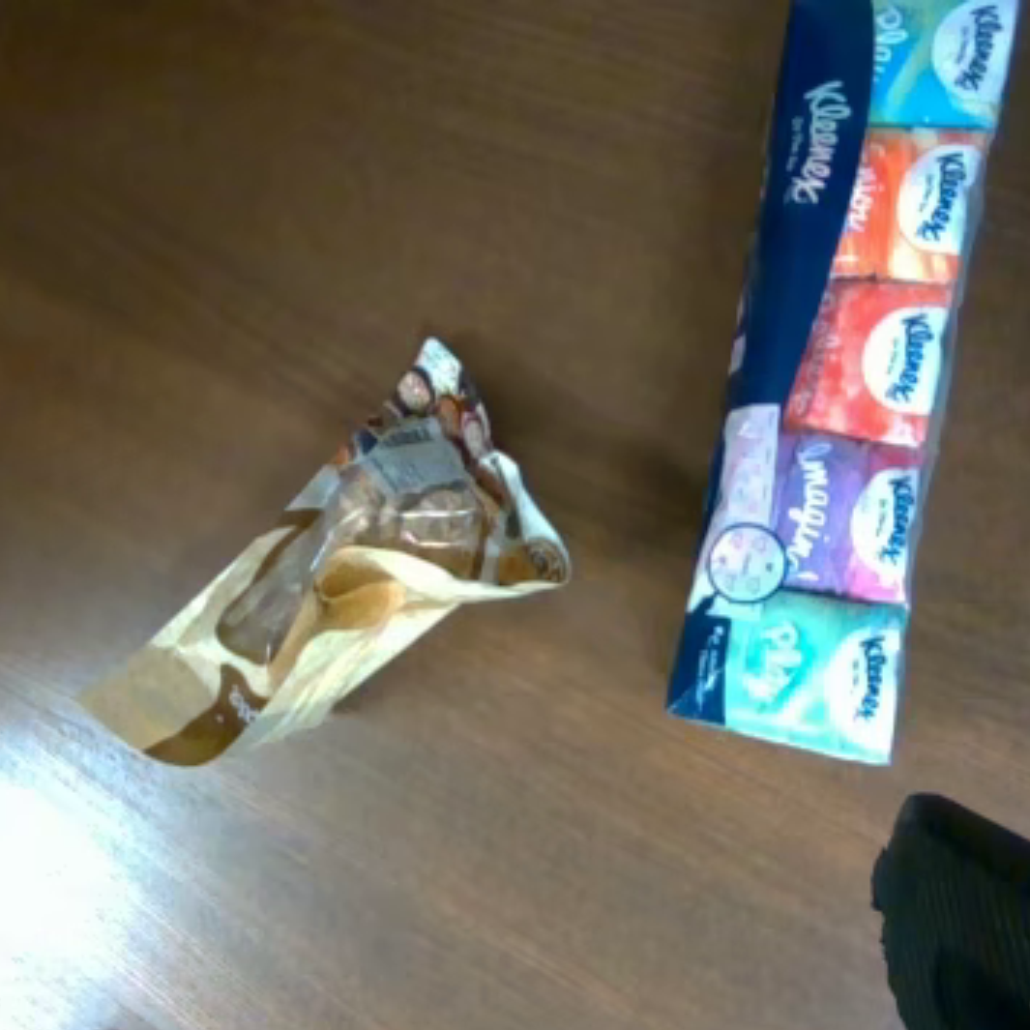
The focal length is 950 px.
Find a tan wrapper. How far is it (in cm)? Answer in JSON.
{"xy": [416, 535], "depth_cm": 36.8}
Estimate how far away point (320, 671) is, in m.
0.372
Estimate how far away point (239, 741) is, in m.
0.373
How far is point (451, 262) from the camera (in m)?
0.428
